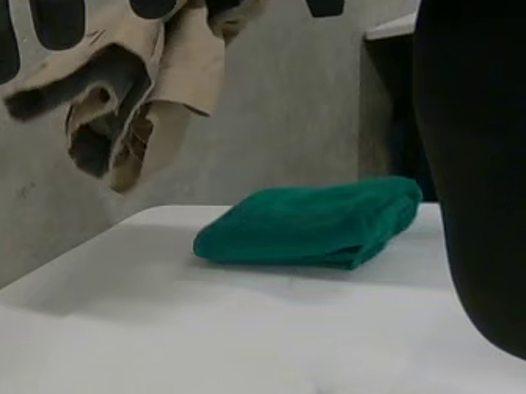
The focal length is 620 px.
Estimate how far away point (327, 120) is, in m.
1.548
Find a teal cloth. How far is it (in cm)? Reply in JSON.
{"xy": [333, 225], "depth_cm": 62.3}
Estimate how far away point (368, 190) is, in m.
0.665
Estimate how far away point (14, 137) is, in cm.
82.3
